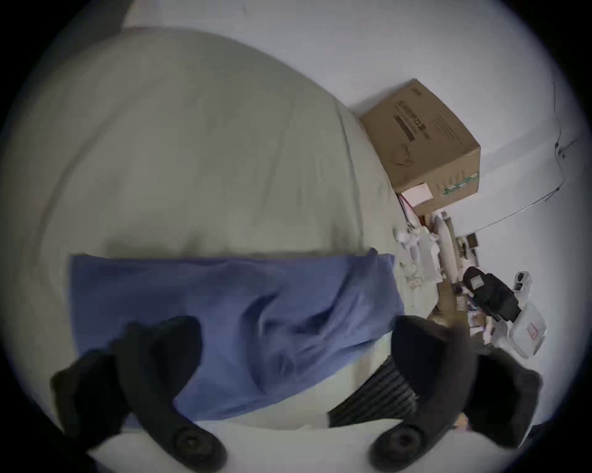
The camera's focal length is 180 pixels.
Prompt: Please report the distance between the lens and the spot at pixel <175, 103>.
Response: Approximately 164 millimetres.

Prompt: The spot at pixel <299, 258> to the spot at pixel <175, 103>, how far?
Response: Approximately 289 millimetres.

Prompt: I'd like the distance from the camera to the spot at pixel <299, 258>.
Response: Approximately 213 millimetres.

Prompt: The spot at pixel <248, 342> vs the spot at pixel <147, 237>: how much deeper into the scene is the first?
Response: Approximately 24 millimetres.

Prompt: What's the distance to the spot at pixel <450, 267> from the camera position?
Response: Approximately 885 millimetres.

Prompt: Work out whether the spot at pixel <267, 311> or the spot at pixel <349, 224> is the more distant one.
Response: The spot at pixel <349, 224>.

